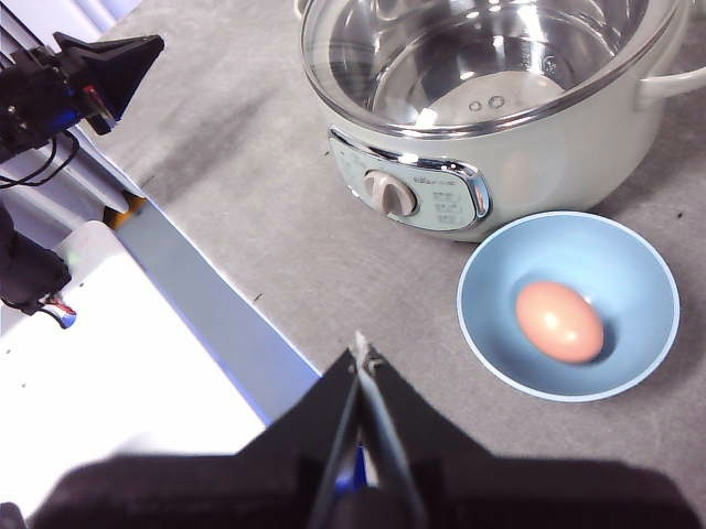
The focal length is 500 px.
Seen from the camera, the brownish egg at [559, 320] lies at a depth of 30cm.
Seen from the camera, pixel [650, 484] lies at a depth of 6cm.
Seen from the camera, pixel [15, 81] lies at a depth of 37cm.
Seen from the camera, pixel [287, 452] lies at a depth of 8cm.
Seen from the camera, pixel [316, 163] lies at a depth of 49cm.
